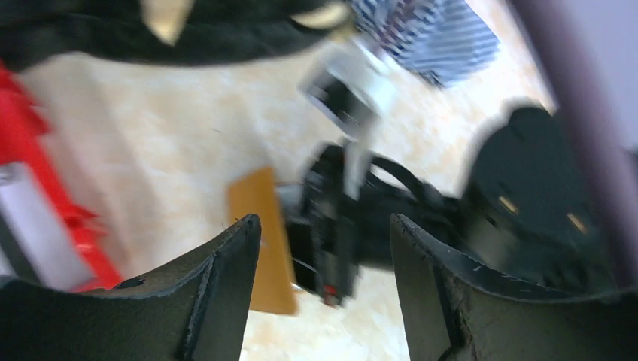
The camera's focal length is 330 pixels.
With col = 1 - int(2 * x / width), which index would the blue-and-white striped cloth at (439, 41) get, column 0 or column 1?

column 0

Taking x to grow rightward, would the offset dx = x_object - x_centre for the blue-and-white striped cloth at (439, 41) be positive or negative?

positive

